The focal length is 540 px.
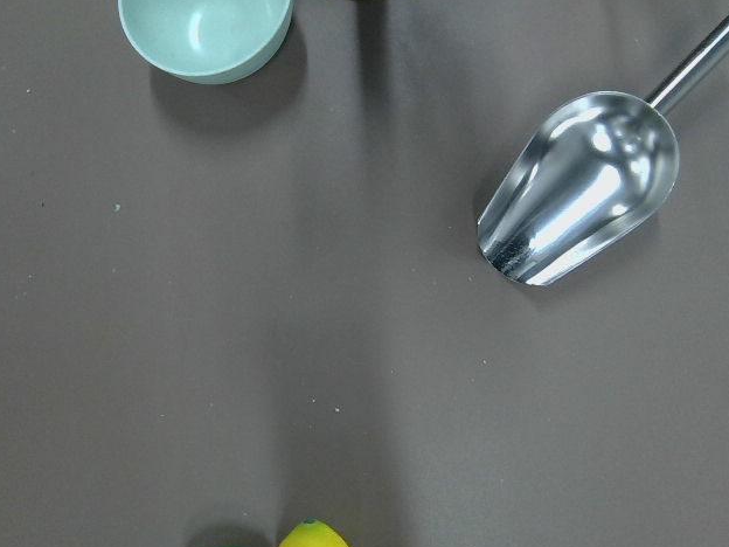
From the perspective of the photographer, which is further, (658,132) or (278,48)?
(278,48)

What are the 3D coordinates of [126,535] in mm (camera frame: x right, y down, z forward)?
(-187, 207, 425)

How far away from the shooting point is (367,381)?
0.414 metres

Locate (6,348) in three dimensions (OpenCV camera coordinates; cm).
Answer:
(-30.0, 6.3, 45.2)

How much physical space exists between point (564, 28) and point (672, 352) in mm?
259

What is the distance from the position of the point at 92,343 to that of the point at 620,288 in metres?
0.417

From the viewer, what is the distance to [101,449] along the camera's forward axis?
434mm

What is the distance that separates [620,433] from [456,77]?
295 mm

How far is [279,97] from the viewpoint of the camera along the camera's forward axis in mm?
443

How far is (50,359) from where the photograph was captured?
446mm

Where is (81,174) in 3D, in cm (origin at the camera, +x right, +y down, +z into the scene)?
(-24.0, -8.4, 45.8)

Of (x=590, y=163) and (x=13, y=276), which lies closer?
(x=590, y=163)

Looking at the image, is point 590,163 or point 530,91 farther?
point 530,91

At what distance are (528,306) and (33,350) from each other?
0.403m

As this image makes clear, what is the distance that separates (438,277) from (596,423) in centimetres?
15.5

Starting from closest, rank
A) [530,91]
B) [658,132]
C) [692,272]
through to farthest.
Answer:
[658,132] < [692,272] < [530,91]

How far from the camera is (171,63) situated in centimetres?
42.8

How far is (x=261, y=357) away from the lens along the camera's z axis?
16.76 inches

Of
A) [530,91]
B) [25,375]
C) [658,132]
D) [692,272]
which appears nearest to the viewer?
[658,132]

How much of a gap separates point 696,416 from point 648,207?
0.154m

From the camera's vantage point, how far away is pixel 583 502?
1.274 feet

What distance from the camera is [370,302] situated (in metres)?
0.419

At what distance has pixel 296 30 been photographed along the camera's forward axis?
447 millimetres
